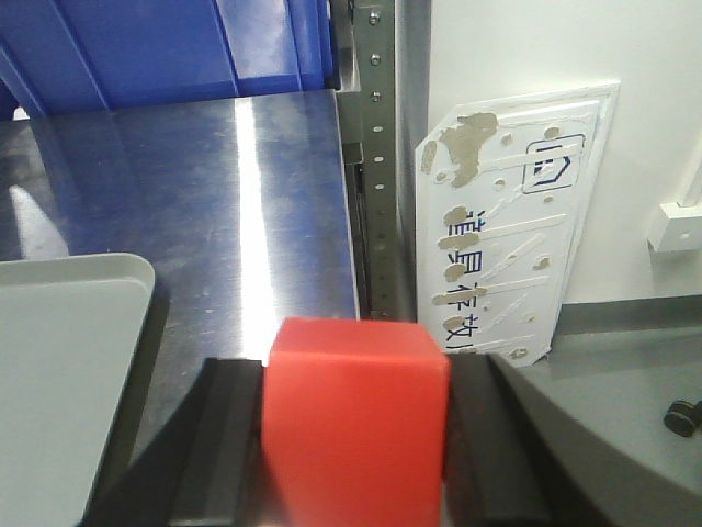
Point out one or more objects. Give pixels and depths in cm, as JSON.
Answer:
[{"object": "worn wall sign", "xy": [516, 220], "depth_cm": 92.3}, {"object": "red block", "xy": [353, 422], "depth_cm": 9.2}]

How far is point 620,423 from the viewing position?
3.501 ft

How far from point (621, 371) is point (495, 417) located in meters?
1.210

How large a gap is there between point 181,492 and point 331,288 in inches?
11.00

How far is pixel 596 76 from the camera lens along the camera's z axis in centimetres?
79.2

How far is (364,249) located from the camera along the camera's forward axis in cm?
88.7

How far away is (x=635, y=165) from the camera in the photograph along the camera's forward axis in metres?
0.900

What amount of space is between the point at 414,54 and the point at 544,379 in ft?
2.447

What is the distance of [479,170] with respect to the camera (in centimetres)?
85.0

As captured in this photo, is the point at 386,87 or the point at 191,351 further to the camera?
the point at 386,87

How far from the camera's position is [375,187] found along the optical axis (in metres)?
0.792

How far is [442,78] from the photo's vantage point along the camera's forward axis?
782 millimetres

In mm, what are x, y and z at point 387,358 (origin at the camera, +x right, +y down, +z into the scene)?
(6, 19, 93)

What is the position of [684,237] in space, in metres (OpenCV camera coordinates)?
(0.590, -0.012, 0.968)

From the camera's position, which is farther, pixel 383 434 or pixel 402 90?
pixel 402 90

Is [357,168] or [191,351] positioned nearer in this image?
[191,351]

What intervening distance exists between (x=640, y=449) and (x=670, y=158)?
543 mm

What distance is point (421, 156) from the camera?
0.821m
